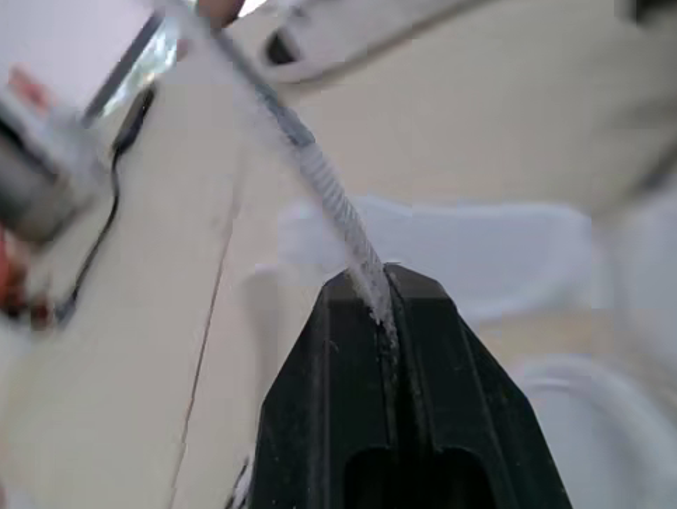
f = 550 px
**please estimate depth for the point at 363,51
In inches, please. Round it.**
roughly 15 in

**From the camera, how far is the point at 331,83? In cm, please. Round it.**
roughly 39 cm

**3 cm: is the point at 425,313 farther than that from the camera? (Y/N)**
Y

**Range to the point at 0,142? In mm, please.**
roughly 481 mm

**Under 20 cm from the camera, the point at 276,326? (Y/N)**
N

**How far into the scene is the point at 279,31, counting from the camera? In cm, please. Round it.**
roughly 39 cm

